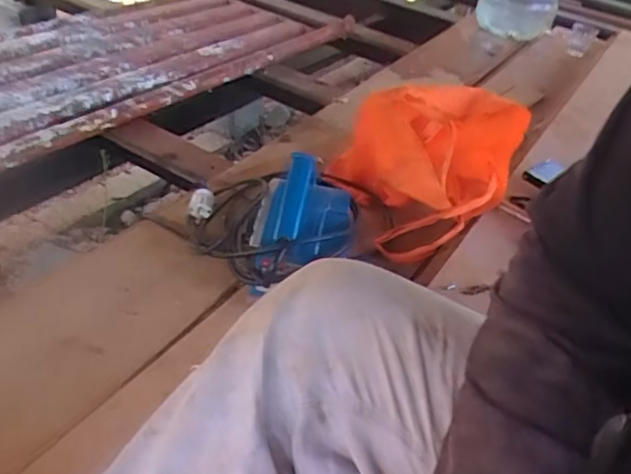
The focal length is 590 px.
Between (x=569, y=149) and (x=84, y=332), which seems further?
(x=569, y=149)

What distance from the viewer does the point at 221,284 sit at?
83.5cm

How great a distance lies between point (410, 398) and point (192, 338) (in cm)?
39.5

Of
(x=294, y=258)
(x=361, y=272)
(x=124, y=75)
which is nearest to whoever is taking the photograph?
(x=361, y=272)

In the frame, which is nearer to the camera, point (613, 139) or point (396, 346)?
point (613, 139)

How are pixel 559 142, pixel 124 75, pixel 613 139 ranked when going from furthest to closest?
pixel 559 142
pixel 124 75
pixel 613 139

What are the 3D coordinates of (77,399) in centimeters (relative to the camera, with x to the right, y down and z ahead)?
(-26.7, 18.3, 65.9)

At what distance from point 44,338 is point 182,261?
216 millimetres

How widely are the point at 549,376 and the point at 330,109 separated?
3.545 ft

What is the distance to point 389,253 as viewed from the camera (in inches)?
36.29

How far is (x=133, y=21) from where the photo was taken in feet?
5.224

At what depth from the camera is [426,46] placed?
1.879 metres

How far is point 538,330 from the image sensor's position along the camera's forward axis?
356mm

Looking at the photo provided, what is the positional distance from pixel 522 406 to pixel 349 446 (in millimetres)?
151

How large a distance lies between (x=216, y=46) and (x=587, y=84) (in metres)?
1.078

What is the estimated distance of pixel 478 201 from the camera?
978mm

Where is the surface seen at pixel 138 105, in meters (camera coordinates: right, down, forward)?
(-0.395, -0.293, 1.306)

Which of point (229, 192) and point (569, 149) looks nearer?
point (229, 192)

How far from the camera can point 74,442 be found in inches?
24.55

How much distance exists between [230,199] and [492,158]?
452mm

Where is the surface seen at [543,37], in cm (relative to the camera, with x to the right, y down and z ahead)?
(88.7, -77.7, 228.5)

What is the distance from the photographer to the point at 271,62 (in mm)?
1650

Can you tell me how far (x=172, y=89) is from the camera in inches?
55.00
